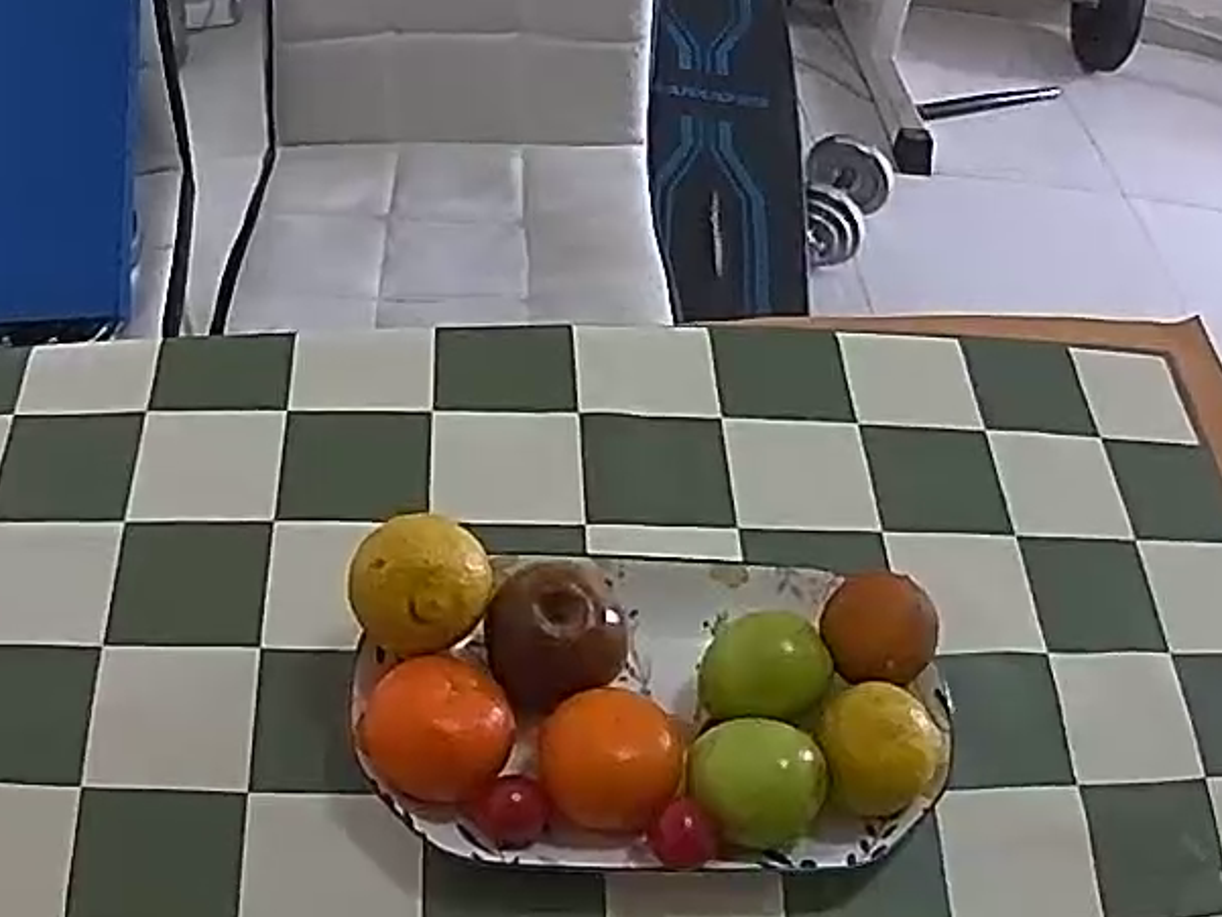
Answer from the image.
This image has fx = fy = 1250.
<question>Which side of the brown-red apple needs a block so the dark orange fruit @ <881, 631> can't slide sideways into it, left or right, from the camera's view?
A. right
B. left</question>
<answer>A</answer>
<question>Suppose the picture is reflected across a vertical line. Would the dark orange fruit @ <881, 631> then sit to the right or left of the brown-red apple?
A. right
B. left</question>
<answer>B</answer>
